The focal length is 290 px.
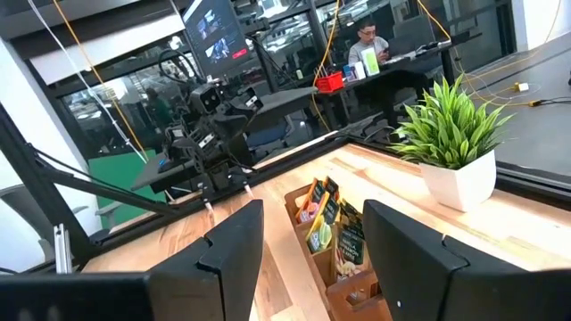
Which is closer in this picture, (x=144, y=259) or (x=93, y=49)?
(x=144, y=259)

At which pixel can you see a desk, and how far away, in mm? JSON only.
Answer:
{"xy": [428, 54], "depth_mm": 2576}

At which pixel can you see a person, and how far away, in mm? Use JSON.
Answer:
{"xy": [366, 40], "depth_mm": 3195}

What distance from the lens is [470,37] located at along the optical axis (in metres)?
2.619

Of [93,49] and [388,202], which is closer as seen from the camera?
[388,202]

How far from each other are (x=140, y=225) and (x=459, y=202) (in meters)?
0.727

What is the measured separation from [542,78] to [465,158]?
12.636 ft

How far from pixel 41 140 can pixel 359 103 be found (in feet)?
11.405

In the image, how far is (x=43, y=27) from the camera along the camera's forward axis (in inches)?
118.42

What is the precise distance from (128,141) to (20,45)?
4.606ft

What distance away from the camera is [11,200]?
5.196ft

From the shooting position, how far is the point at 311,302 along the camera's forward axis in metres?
0.329

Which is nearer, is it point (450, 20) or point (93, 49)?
point (93, 49)

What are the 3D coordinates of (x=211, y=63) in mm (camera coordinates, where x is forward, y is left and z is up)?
(1383, 386, 463)

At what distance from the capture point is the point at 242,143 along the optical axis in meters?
1.106

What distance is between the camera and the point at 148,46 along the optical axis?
11.381ft

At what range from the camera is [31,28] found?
296.4 cm

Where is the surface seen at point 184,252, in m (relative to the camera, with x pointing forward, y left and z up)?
(0.065, 0.024, -0.021)

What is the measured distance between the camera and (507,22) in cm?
449.8
